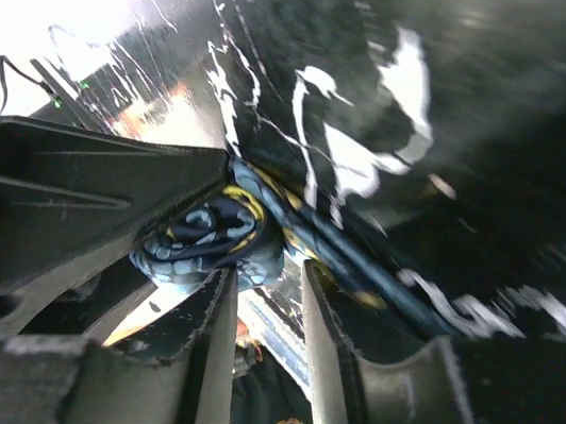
Q: Camera-to-spot at (x=65, y=318) range in inches? Tell me briefly.
A: Close to 6.0 inches.
Q: How far back is the spot at (x=89, y=290) relative to the spot at (x=293, y=192), as seen by the camera in inches? Tell me briefly.
A: 1.1 inches, approximately.
Q: Please identify which of the spot at (x=98, y=155) and the spot at (x=348, y=108) is nearest the camera. Answer in a sentence.
A: The spot at (x=348, y=108) is closest.
Q: Could you check if the spot at (x=188, y=119) is closer to the camera than 10 inches?
A: yep
